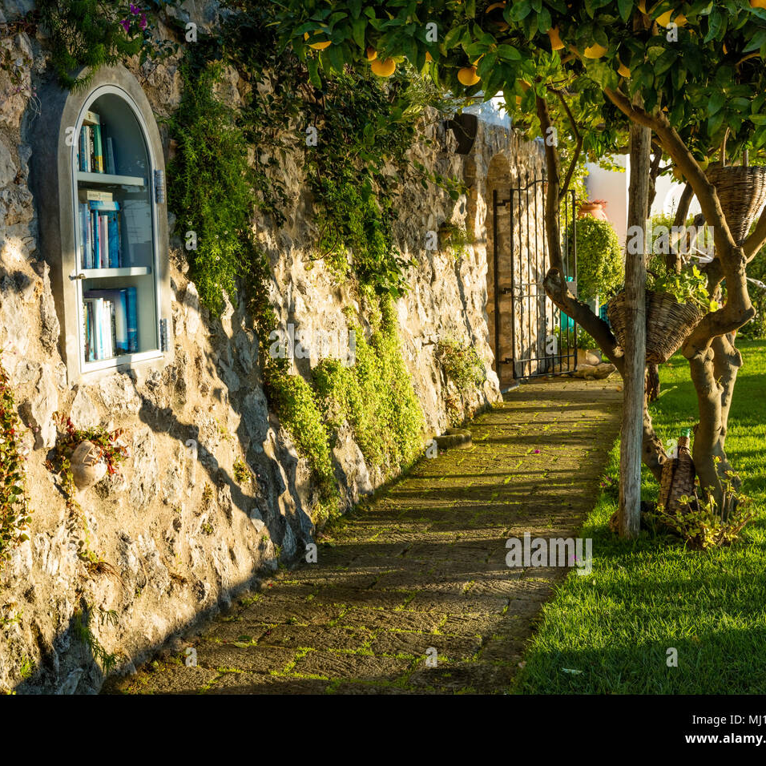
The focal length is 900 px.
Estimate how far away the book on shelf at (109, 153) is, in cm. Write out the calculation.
Opposite edges: (109, 136), (110, 174)
Actual span ≈ 19.0 cm
Span in pixels = √((110 - 109)² + (174 - 136)²) = 38 px
Distance from the camera = focal length × actual span / span in pixels = 900 × 19.0 / 38 = 450.0 cm
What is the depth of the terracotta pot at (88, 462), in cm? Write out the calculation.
Opposite edges: (77, 445), (95, 483)
Actual span ≈ 17.8 cm
Span in pixels = √((95 - 77)² + (483 - 445)²) = 42 px
Distance from the camera = focal length × actual span / span in pixels = 900 × 17.8 / 42 = 381.4 cm
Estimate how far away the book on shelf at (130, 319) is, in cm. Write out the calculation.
Opposite edges: (128, 287), (136, 352)
Actual span ≈ 33.6 cm
Span in pixels = √((136 - 128)² + (352 - 287)²) = 65 px
Distance from the camera = focal length × actual span / span in pixels = 900 × 33.6 / 65 = 465.2 cm
